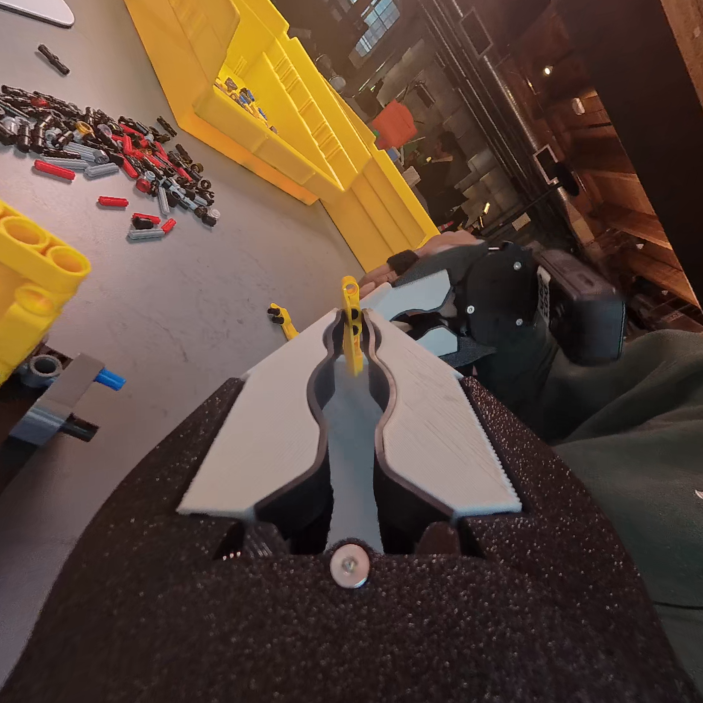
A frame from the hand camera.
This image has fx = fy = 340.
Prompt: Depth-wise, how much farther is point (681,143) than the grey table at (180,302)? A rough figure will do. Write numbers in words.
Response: Two hundred seventy-nine centimetres.

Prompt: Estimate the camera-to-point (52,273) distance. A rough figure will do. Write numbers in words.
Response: Seven centimetres.

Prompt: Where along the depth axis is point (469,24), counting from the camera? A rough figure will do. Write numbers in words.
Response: Three hundred ninety-five centimetres.

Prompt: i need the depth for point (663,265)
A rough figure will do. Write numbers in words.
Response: Four hundred eighty-seven centimetres.

